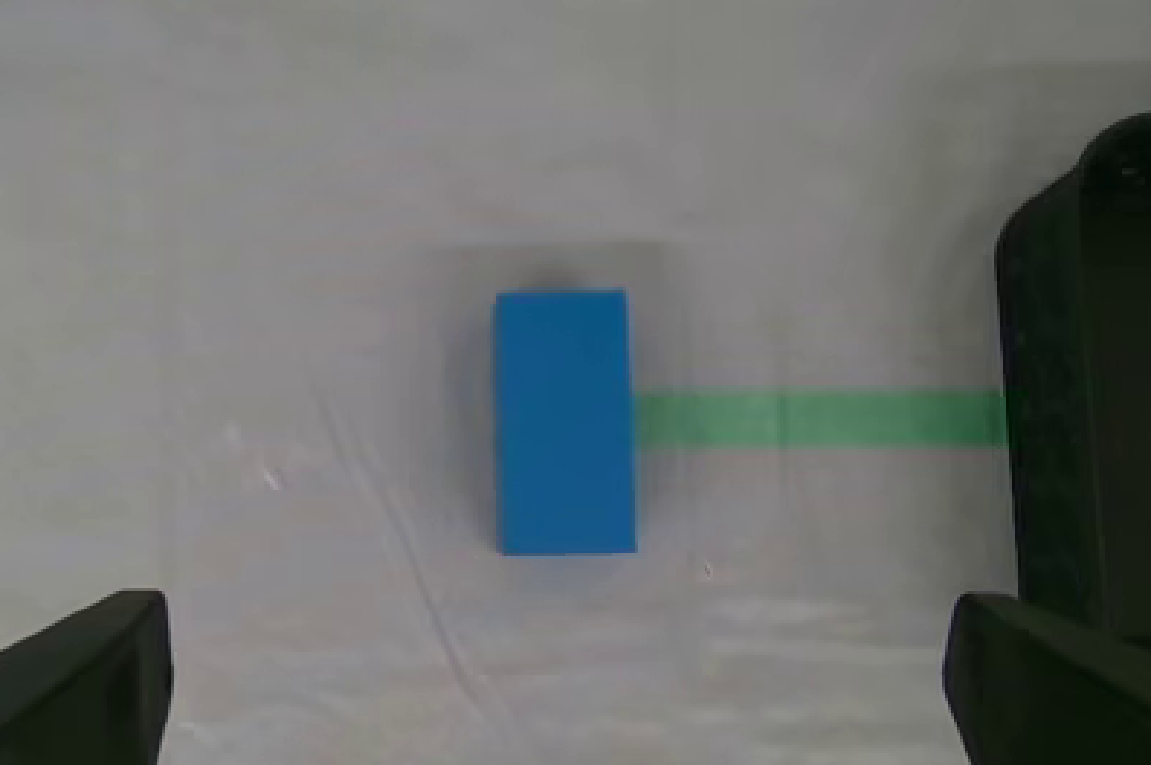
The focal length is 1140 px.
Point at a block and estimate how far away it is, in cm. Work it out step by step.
Pixel: (558, 343)
Endpoints: (561, 294), (567, 554)
Apparent size = √((567 - 561)² + (554 - 294)²) = 260 px
True size ≈ 7.8 cm
Distance = focal length · true size / apparent size = 1140 · 7.8 / 260 = 34.2 cm
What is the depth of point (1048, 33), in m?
0.38
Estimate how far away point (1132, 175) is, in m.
0.36
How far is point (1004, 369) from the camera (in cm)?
37.6
